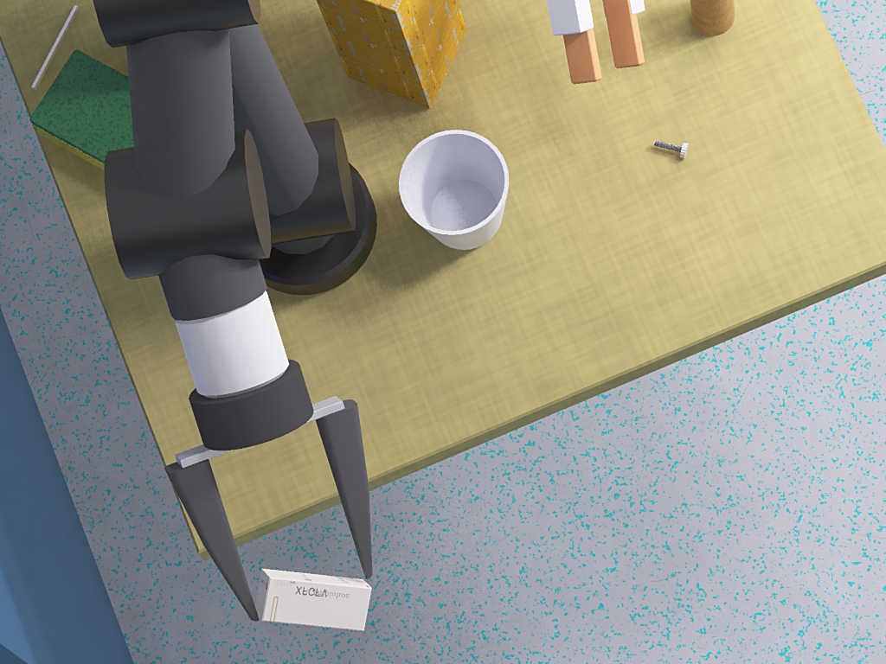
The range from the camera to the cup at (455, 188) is 2.49 metres.
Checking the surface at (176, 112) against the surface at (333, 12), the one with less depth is the surface at (176, 112).
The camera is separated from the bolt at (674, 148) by 2.47 metres.
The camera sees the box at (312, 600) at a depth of 2.17 metres.
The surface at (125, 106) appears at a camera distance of 2.51 metres.
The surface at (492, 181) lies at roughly 2.47 metres from the camera.
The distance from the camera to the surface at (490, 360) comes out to 2.45 metres.
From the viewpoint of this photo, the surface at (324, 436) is 2.16 metres away.
